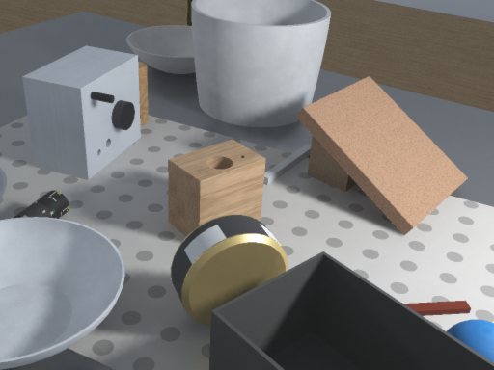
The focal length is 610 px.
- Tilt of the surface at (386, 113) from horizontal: 30°
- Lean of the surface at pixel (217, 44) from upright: 4°
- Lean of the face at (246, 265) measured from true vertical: 0°
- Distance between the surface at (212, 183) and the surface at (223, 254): 0.118 m
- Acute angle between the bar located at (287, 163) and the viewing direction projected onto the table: 32°
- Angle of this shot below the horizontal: 30°
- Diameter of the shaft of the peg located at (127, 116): 0.032 m
